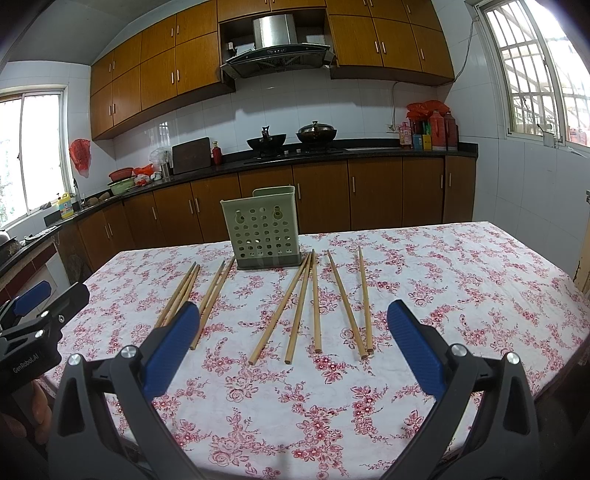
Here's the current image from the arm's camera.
1. 2 ft: is the holder near 264,232 farther than that from the camera?
No.
2. What is the true 3D distance from the holder near 264,232 to the chopsticks near 316,306, in feet? Digits only.
0.6
3. Quick one: depth of the chopsticks near 316,306, in feet? Digits only.
1.1
4. Please compute the straight-line distance between the spot at 177,219 and the spot at 164,364. Answer in feet. Digits only.
5.9
5. is the spot at 178,259 behind the spot at 164,364 depth-wise
Yes.
6. Camera-to-spot at 392,113 range, in feet? Digits only.
5.8
7. I want the depth gap: how far behind the spot at 166,91 is the spot at 117,135, in feet? Digits only.
1.5
8. Estimate how far from the lens the spot at 421,143 is. Answer in feet. Digits only.
5.5
